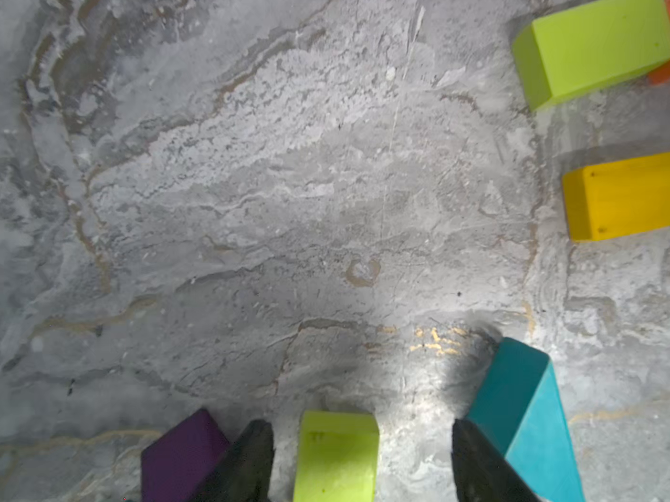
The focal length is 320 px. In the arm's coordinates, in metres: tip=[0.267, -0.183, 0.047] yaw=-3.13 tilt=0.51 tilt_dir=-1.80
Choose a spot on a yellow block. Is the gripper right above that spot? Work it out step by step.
Yellow block: at (635, 195)
Where the gripper would land: (352, 390)
Offset right in the image: about 0.114 m
Offset up in the image: about 0.075 m
Image right, in the arm's axes = (cos(yaw), sin(yaw)) = (cos(-3.13), sin(-3.13)) = (-1.000, -0.012)
Image up, in the arm's axes = (-sin(yaw), cos(yaw)) = (0.012, -1.000)
Move = offset right * image right + offset up * image up = 0.114 * (-1.000, -0.012) + 0.075 * (0.012, -1.000) = (-0.113, -0.076) m
New position = tip + move = (0.267, -0.183) + (-0.113, -0.076) = (0.154, -0.259) m
Length of the move = sqrt((-0.113)^2 + (-0.076)^2) = 0.136 m
Lined up (within 0.02 m)? 0.136 >= 0.02, so no
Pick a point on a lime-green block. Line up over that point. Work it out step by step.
Lime-green block: at (597, 44)
Where the gripper would land: (352, 390)
Offset right in the image: about 0.099 m
Offset up in the image: about 0.132 m
Image right, in the arm's axes = (cos(yaw), sin(yaw)) = (cos(-3.13), sin(-3.13)) = (-1.000, -0.012)
Image up, in the arm's axes = (-sin(yaw), cos(yaw)) = (0.012, -1.000)
Move = offset right * image right + offset up * image up = 0.099 * (-1.000, -0.012) + 0.132 * (0.012, -1.000) = (-0.097, -0.133) m
New position = tip + move = (0.267, -0.183) + (-0.097, -0.133) = (0.170, -0.316) m
Length of the move = sqrt((-0.097)^2 + (-0.133)^2) = 0.165 m
Lined up to begin with (within 0.02 m)? 0.165 >= 0.02, so no
